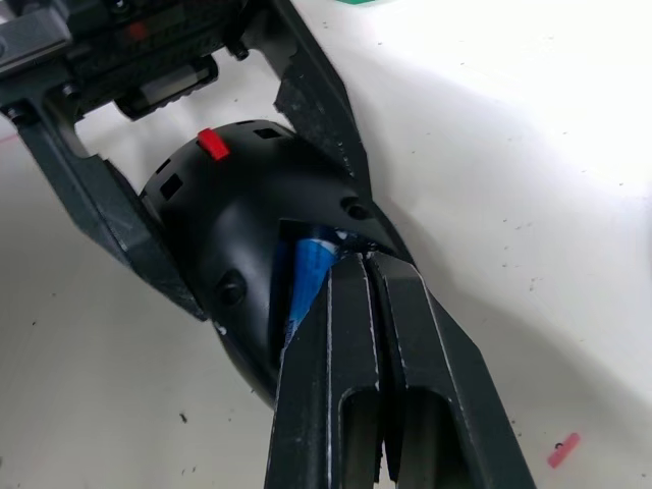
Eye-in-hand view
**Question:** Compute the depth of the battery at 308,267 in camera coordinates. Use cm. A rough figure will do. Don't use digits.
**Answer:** ten centimetres

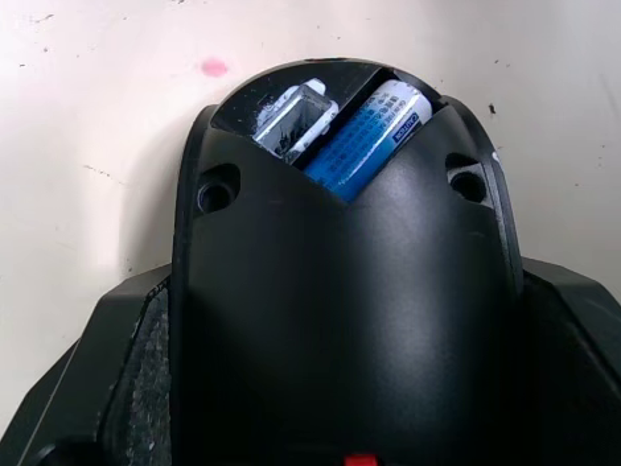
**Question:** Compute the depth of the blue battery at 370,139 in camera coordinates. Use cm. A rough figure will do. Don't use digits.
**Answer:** nine centimetres

